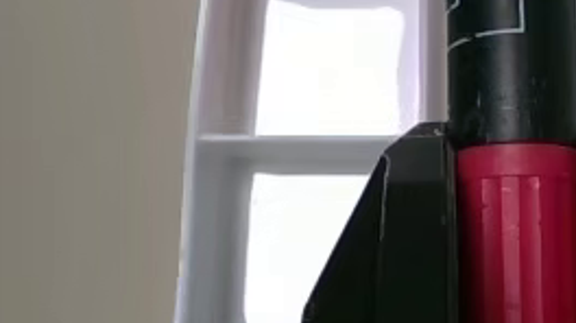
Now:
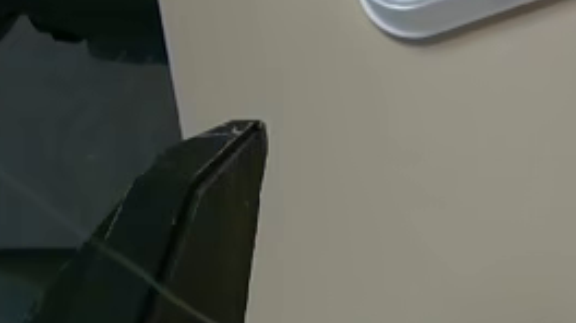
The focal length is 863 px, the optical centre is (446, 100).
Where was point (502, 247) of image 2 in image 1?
out of view
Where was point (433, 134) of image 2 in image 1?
out of view
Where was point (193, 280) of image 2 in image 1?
on the gripper
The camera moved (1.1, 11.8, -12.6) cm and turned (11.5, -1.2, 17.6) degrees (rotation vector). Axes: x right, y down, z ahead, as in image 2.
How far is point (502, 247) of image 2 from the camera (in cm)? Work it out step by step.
Match in image 1: out of view, so can't triangulate
Depth ≈ 21.4 cm
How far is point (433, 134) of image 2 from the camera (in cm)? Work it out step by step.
Match in image 1: out of view, so can't triangulate
Depth ≈ 23.0 cm
